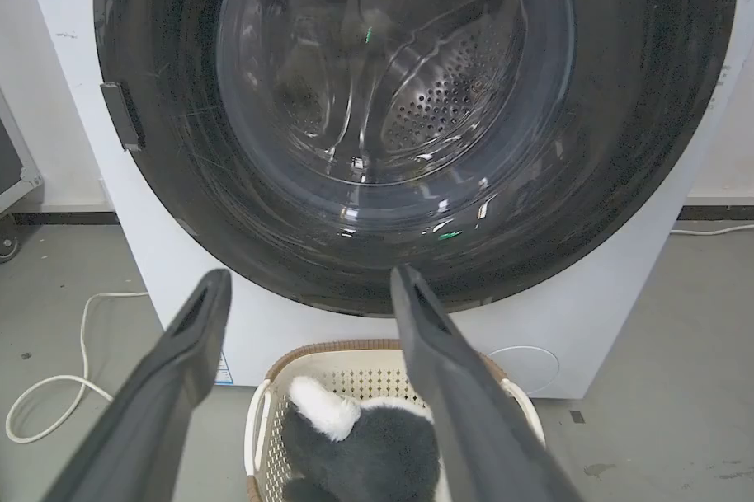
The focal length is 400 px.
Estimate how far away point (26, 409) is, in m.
0.667
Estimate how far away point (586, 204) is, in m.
0.345
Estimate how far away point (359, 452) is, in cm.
44.8
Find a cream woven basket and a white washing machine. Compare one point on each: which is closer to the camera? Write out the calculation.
Cream woven basket: at (356, 366), depth ~ 53.8 cm
White washing machine: at (448, 120), depth ~ 39.9 cm
Depths: 39.9 < 53.8
Answer: white washing machine
